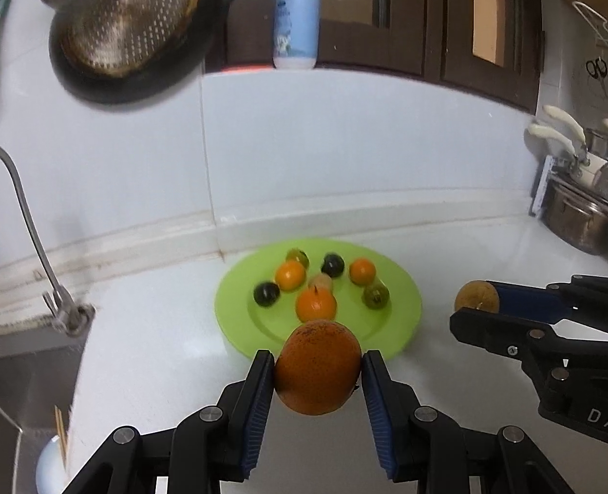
Report the depth value at the spot at pixel (555, 245). Give it in m.
Answer: 0.469 meters.
Report the depth value at the spot at pixel (217, 388). Give it in m.
Answer: 0.230 meters.
Report the depth value at the spot at pixel (503, 207). Give it in m.
Answer: 0.556 meters.
Report the depth value at the spot at pixel (262, 473). Give it in m.
Answer: 0.165 meters.
Report the depth value at the spot at pixel (395, 361). Give it in m.
Answer: 0.253 meters.
Report the depth value at the spot at pixel (552, 317). Give it in m.
Answer: 0.114 meters.
I'd like the distance from the camera to the spot at pixel (388, 209). Give it in m.
Answer: 0.470 meters.
Please give distance of the spot at pixel (395, 361) from the spot at pixel (388, 209). Give it in m.
Answer: 0.279 meters.
